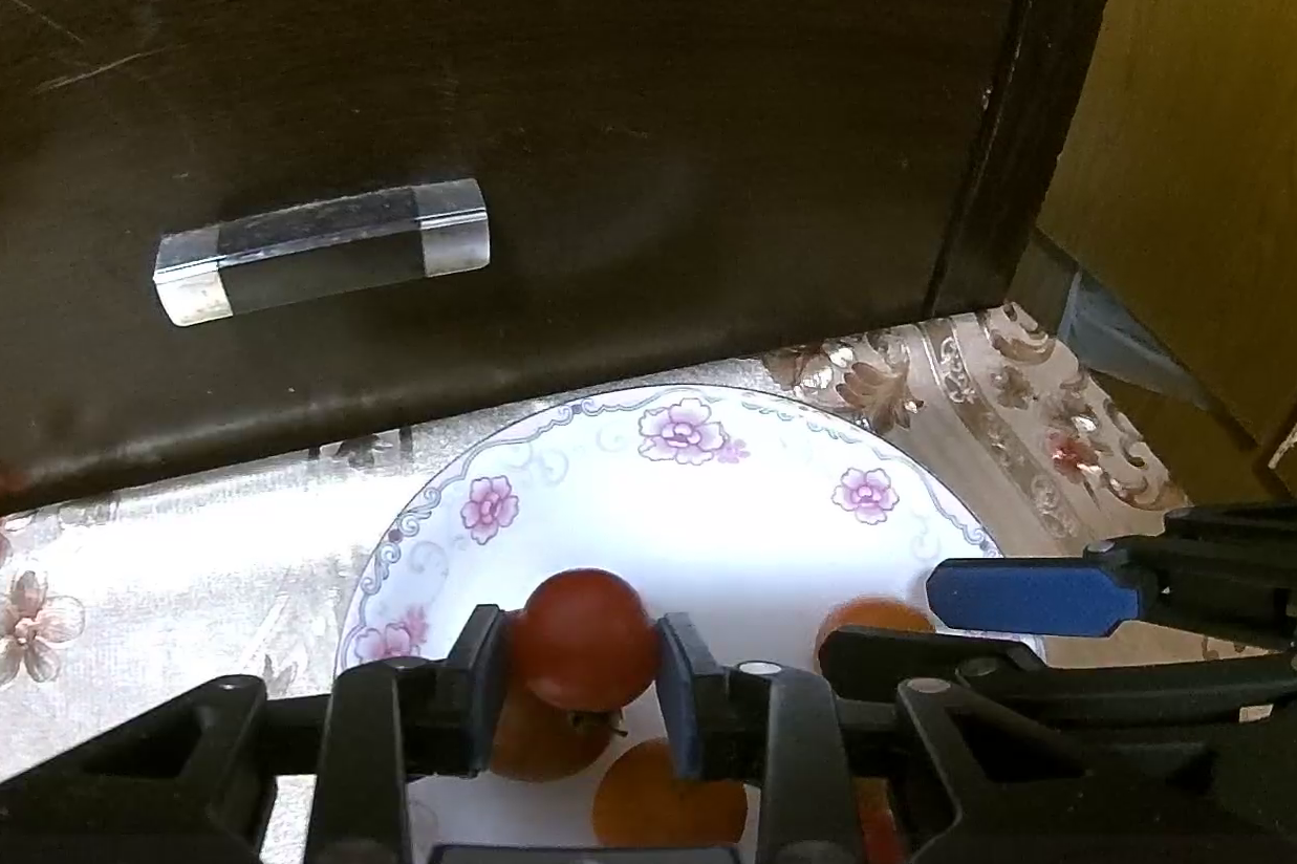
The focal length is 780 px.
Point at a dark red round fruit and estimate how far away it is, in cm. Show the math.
Position in the image: (585, 644)
Edge pixels: (584, 569), (584, 711)
Apparent size = 711 - 569 = 142 px
True size ≈ 2.6 cm
Distance = focal length × true size / apparent size = 780 × 2.6 / 142 = 14.3 cm
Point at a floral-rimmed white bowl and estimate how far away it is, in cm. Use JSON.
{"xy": [748, 512], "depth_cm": 22.9}
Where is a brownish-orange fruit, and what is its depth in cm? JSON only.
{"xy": [643, 804], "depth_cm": 15.3}
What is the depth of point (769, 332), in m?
0.28
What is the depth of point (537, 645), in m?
0.14
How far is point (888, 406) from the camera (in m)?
0.27
